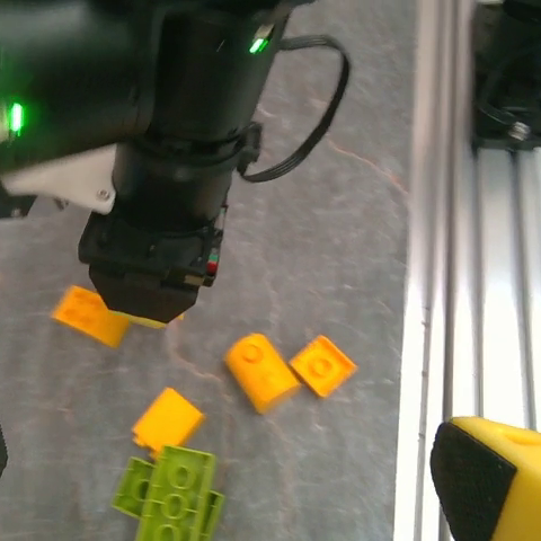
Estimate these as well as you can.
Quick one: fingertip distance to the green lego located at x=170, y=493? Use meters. 0.191
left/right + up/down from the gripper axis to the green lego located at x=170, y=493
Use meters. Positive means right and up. -0.028, -0.157
